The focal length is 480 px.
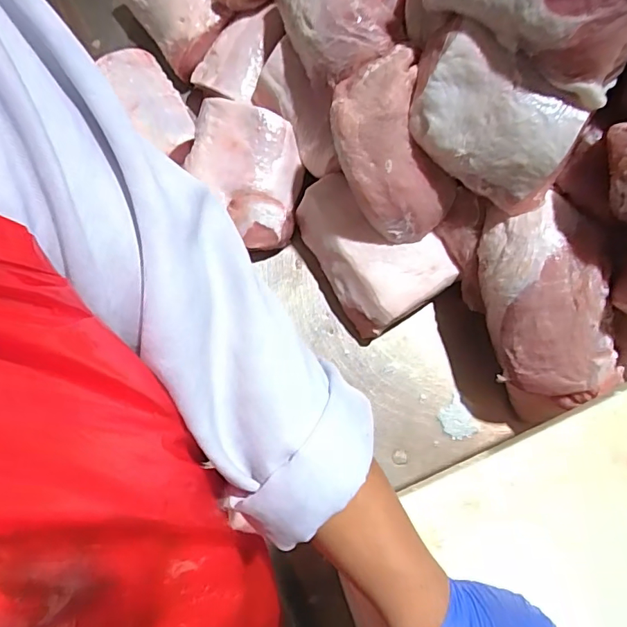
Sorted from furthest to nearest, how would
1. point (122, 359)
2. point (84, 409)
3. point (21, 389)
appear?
1. point (122, 359)
2. point (84, 409)
3. point (21, 389)

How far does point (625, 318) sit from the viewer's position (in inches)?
18.83

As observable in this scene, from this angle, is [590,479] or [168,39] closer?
[590,479]

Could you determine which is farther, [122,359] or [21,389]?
[122,359]

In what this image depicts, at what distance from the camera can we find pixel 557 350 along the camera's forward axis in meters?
0.468

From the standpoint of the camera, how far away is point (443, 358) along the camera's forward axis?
578mm

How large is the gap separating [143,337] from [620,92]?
0.494m

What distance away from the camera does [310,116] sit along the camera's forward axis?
55.3 cm

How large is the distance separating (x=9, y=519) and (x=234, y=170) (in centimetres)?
44.9

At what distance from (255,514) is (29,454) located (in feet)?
0.504

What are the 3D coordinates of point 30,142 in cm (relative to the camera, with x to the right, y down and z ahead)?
(-10.0, -6.1, 17.1)

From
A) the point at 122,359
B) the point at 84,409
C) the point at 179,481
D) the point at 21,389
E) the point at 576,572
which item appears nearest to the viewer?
the point at 21,389

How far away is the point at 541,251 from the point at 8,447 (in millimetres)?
458

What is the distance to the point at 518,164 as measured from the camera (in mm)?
440

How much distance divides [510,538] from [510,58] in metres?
0.399

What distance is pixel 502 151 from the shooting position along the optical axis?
442 mm

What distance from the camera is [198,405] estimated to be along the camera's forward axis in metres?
0.251

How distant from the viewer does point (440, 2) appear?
430mm

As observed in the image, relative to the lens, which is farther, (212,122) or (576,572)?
(212,122)

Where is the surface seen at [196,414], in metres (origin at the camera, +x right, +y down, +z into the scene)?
(-0.061, 0.053, 0.253)

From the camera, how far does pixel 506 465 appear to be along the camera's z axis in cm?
37.2

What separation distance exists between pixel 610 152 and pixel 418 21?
0.226m

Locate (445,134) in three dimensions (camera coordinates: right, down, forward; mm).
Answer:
(122, -166, 448)
